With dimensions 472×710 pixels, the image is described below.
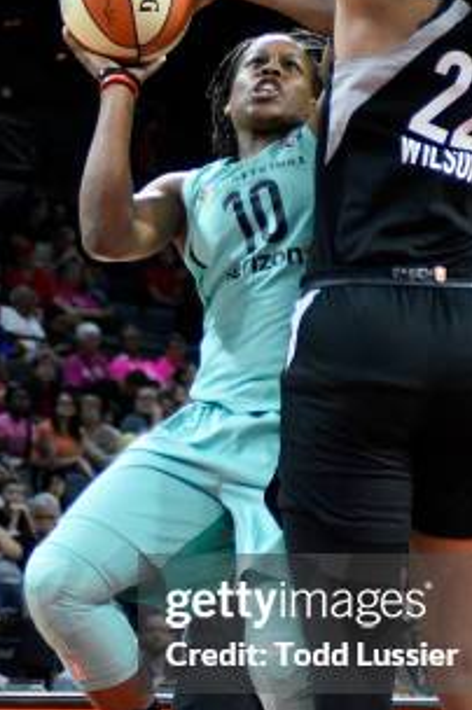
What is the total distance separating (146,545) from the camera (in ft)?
16.7

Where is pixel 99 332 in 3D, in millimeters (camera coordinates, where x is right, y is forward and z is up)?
(-1042, 17697, 169)

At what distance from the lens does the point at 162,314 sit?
66.4 feet

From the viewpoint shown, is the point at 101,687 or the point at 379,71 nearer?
the point at 379,71

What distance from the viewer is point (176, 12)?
17.1 ft

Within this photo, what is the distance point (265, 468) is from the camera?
202 inches

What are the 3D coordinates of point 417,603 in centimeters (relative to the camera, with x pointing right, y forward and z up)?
(34, 432, -46)

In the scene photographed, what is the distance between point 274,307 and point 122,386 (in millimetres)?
11679

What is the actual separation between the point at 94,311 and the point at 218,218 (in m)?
13.3

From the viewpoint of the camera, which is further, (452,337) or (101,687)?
(101,687)

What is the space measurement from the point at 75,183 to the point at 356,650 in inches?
741

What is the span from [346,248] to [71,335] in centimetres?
1372

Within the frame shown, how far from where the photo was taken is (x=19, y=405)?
51.4 feet

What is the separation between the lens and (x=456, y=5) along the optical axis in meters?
4.27

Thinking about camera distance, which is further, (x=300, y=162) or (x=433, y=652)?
(x=300, y=162)

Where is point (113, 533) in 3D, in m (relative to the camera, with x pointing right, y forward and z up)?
(-0.27, 5.06, -0.39)

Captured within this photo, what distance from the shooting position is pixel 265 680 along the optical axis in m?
5.03

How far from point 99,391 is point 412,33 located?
42.0 ft

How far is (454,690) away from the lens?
4225mm

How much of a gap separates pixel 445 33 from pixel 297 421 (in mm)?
755

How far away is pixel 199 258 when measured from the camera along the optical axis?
541 centimetres
